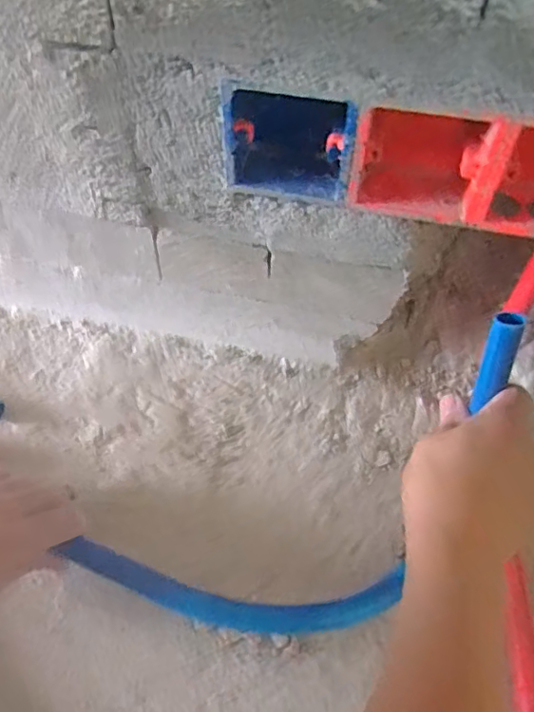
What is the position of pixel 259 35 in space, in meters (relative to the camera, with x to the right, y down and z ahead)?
(-0.004, -0.178, 0.318)

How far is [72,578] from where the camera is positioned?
1.500 ft

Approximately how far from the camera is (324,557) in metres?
0.458

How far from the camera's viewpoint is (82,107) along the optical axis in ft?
1.247

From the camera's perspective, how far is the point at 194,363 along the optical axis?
570 millimetres

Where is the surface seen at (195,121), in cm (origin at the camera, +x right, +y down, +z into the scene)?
(-4.7, -15.3, 37.2)

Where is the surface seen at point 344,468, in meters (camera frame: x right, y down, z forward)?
(0.069, 0.100, 0.509)

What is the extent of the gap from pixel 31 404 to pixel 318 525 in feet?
0.959

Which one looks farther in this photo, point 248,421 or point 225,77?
point 248,421

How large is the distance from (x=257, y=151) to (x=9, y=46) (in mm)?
171

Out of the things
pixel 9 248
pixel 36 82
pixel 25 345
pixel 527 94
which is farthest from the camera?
pixel 25 345

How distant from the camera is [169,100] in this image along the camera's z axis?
36.3 cm

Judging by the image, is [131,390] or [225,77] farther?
[131,390]

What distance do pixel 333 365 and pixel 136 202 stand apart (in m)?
0.245

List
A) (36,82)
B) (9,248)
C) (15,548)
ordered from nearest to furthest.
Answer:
1. (36,82)
2. (15,548)
3. (9,248)

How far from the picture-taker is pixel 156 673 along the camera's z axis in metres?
0.418

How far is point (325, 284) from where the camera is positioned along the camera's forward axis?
473 millimetres

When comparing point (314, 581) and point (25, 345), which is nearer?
point (314, 581)

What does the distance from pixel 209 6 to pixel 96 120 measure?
117mm

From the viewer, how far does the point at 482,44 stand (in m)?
0.298

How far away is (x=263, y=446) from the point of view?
525 mm

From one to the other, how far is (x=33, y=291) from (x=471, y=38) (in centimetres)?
46.1

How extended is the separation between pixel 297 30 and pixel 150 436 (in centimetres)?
35.4
